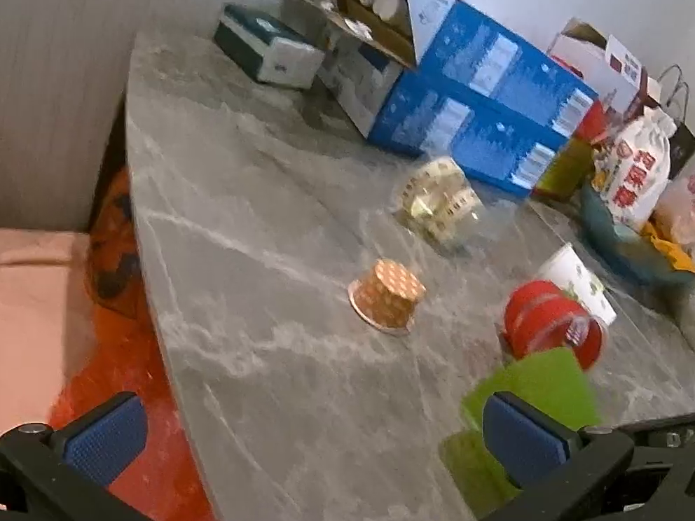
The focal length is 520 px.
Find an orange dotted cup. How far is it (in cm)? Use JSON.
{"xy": [387, 295], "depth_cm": 33.8}
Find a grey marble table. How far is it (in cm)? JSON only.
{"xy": [244, 215], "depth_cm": 38.3}
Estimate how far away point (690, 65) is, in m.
0.96
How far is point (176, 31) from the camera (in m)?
0.68
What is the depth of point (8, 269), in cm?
65.0
